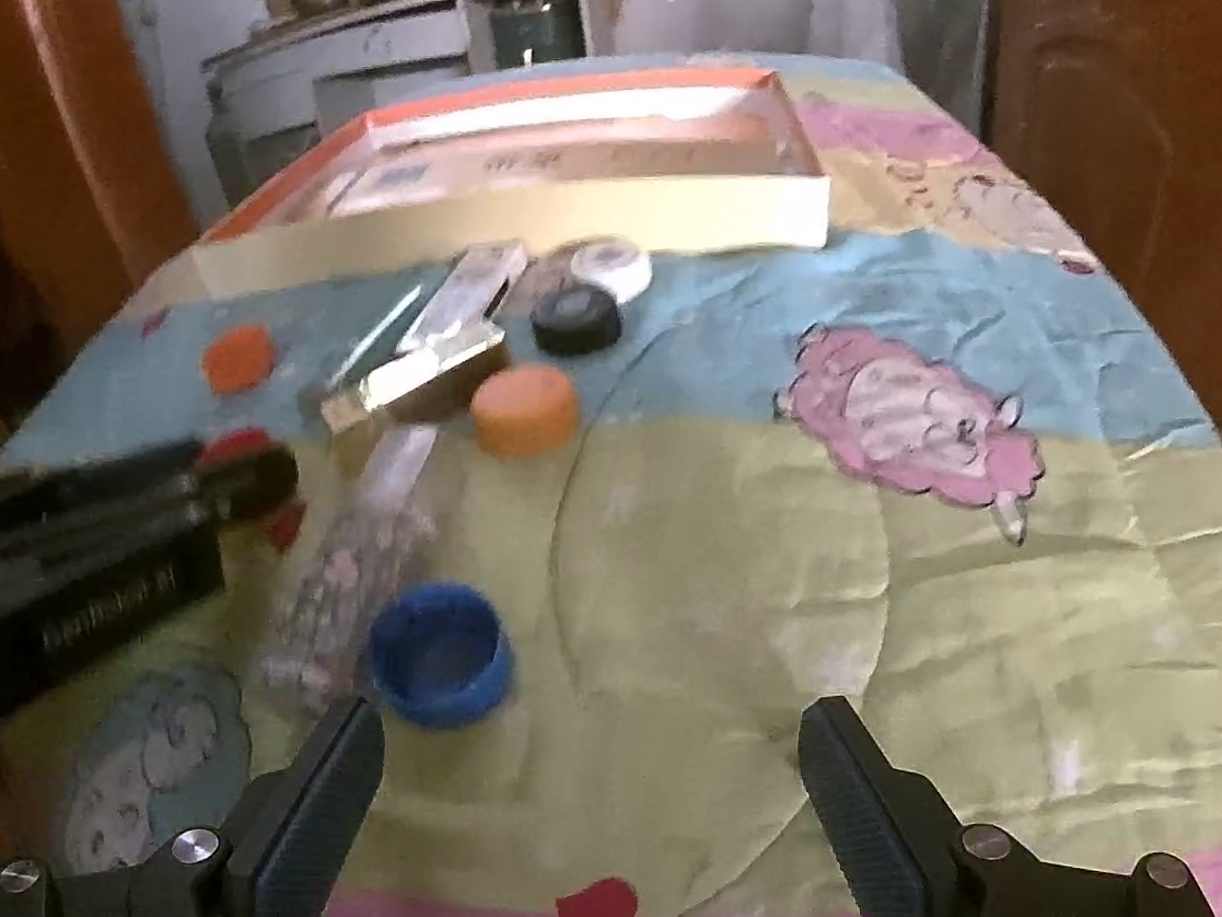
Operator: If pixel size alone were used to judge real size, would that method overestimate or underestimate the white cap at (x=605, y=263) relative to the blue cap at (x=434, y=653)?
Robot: underestimate
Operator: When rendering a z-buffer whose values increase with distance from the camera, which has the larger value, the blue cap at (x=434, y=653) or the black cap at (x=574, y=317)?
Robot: the black cap
